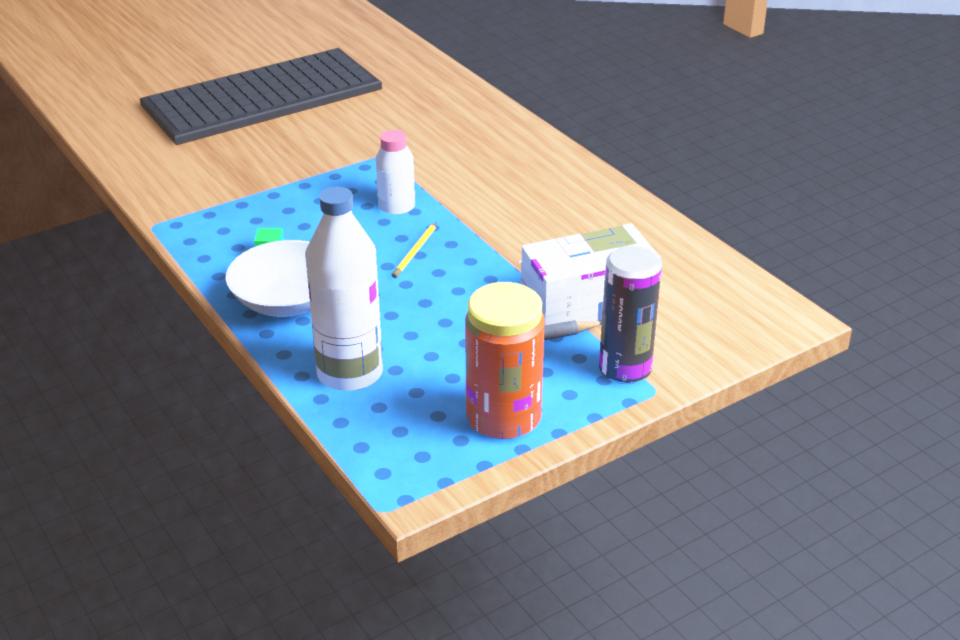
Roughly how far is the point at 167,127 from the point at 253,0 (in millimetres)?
447

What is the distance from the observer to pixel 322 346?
1267mm

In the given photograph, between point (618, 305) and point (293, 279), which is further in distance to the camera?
point (293, 279)

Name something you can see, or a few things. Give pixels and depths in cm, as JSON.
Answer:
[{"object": "jar", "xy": [504, 360], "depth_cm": 116.8}, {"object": "keyboard", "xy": [258, 95], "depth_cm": 176.4}]

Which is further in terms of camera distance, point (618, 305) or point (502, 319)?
point (618, 305)

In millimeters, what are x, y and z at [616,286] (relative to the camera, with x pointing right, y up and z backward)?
(128, 31, -1229)

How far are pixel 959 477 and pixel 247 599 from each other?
113.9 centimetres

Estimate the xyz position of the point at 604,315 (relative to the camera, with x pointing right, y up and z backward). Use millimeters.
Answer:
(120, 4, -1264)

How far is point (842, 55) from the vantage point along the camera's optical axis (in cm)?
337.0

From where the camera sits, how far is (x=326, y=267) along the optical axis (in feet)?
3.96

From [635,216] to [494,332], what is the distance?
448 millimetres

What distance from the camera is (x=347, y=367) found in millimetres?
1273

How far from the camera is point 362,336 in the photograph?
1.26 m

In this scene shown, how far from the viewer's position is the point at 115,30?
6.481 feet

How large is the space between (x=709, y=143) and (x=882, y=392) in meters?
0.91

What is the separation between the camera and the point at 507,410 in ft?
3.95

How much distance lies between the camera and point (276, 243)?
143.7 cm

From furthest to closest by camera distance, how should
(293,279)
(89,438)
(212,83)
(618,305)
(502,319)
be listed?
(89,438) > (212,83) > (293,279) > (618,305) > (502,319)
